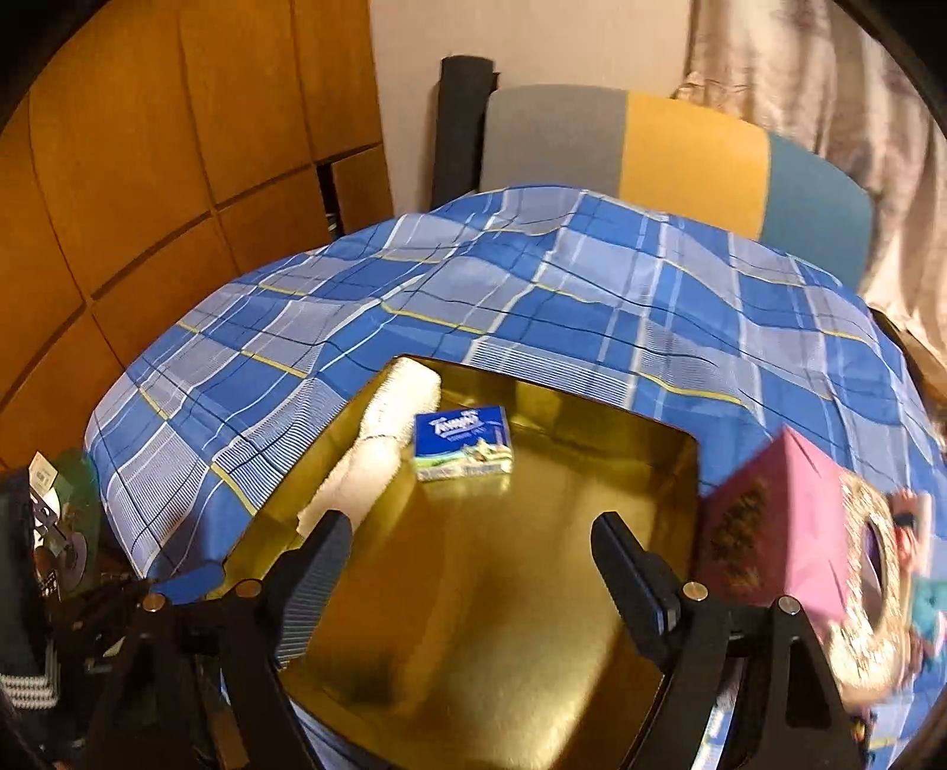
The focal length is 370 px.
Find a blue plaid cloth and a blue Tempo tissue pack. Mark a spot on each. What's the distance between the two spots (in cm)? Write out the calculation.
Blue plaid cloth: at (532, 296), depth ≈ 47.6 cm
Blue Tempo tissue pack: at (462, 442), depth ≈ 27.3 cm
Offset across the image ≈ 20.3 cm
Depth offset = 47.6 - 27.3 = 20.3 cm
Total distance = sqrt(offset across the image^2 + depth offset^2) = sqrt(20.3^2 + 20.3^2) = 28.7 cm
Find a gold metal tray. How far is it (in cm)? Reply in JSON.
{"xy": [502, 592], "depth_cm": 22.7}
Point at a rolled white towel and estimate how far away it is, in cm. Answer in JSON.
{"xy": [378, 450], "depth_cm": 27.6}
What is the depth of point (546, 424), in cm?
31.1
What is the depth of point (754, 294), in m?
0.509
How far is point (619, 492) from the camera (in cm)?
27.1
